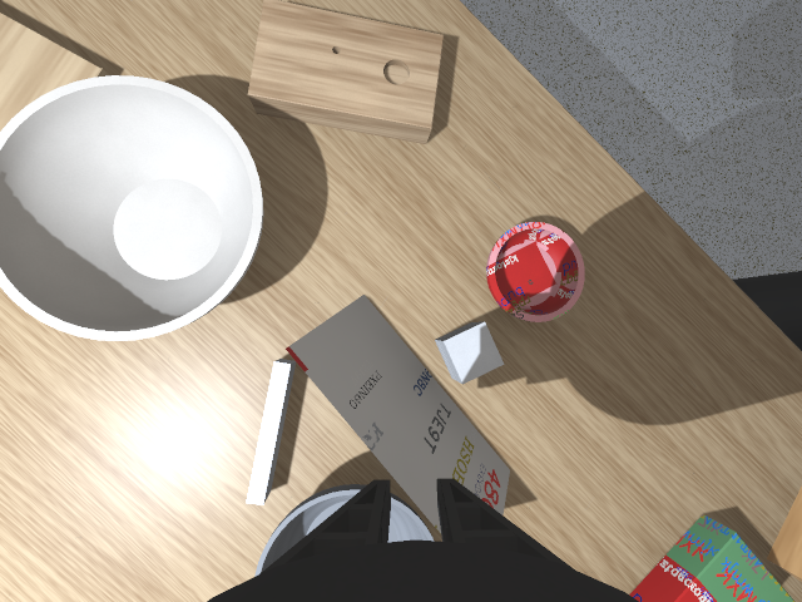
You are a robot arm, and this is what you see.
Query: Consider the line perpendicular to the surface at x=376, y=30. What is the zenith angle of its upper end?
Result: 0°
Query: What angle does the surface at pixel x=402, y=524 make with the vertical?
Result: 40°
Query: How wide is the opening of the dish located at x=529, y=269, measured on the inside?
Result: 0.047 m
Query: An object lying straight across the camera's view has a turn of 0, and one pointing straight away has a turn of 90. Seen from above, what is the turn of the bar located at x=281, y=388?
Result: 80°
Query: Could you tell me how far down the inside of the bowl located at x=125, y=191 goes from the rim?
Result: 0.040 m
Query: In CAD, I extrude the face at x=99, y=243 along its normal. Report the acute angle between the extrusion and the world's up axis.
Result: 44°
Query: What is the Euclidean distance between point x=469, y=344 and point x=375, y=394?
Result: 0.054 m
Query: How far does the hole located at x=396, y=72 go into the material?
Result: 0.004 m
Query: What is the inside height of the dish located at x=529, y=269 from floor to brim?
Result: 0.013 m
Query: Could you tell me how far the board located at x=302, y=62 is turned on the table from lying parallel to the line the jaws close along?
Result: 9°
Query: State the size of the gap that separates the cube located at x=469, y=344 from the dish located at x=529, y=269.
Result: 0.014 m
